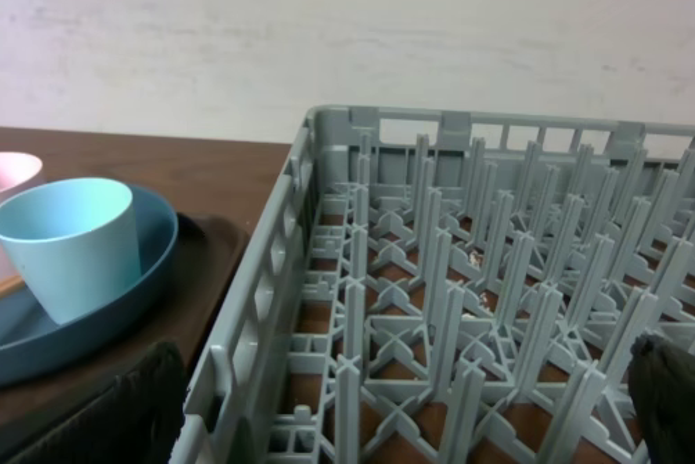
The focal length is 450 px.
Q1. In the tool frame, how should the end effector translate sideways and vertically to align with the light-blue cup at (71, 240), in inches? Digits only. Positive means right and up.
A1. -7.5, -2.0

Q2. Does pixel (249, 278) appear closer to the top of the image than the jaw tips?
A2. yes

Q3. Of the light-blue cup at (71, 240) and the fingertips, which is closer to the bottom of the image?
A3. the fingertips

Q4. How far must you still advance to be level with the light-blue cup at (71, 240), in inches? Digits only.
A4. 6.1

